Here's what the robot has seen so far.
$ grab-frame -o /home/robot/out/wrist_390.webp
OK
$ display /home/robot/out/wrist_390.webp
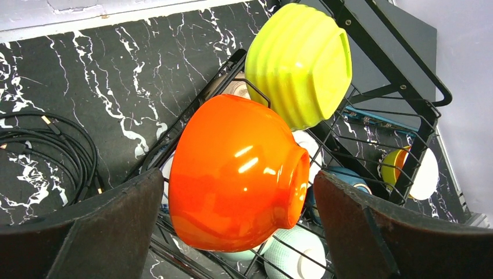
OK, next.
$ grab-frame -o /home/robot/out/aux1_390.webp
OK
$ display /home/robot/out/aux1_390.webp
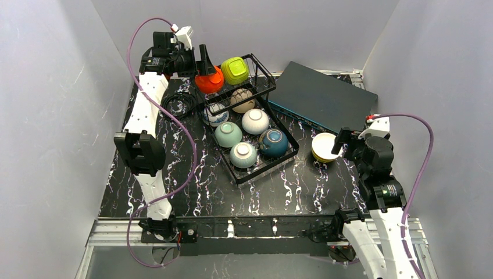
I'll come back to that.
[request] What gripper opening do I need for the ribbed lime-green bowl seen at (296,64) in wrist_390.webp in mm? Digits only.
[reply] 92
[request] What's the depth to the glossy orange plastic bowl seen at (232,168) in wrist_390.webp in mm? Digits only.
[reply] 132
